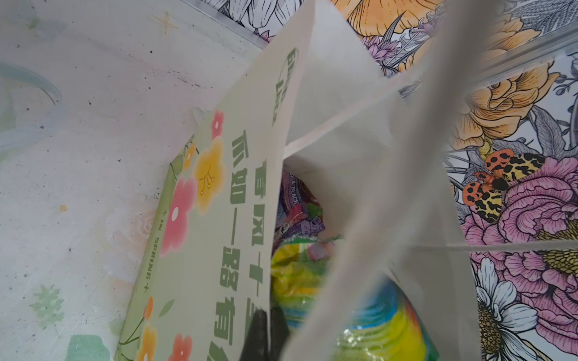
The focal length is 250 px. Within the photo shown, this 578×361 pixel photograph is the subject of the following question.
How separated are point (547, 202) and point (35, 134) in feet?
2.692

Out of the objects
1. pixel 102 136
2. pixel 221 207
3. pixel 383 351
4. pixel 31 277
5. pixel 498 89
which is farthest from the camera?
pixel 498 89

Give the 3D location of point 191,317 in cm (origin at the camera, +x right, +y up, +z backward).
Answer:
(-5.5, -7.2, -13.7)

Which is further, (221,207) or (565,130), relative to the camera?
(565,130)

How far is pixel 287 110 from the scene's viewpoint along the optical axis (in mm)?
108

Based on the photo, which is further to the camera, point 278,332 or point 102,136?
point 102,136

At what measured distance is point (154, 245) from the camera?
239mm

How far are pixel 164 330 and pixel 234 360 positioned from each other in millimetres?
93

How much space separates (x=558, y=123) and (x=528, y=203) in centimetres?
15.4

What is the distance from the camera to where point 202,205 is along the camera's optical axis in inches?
6.45

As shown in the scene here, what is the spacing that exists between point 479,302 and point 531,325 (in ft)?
0.266

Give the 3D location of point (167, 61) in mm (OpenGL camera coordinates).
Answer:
(-170, 155, -339)

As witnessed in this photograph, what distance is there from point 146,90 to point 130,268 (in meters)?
0.205

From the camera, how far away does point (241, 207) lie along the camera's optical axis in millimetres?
121

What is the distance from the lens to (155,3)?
344mm

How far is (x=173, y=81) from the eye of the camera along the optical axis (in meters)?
0.340

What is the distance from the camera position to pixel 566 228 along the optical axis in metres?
0.514

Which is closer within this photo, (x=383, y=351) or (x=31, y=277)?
(x=383, y=351)

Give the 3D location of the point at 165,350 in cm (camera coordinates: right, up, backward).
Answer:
(-8.0, -10.2, -15.5)

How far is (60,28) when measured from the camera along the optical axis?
26.0 centimetres

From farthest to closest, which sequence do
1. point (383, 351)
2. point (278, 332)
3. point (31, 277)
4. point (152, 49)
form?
point (152, 49) > point (31, 277) > point (383, 351) > point (278, 332)

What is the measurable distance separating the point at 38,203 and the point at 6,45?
150 mm

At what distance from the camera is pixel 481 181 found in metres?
0.617
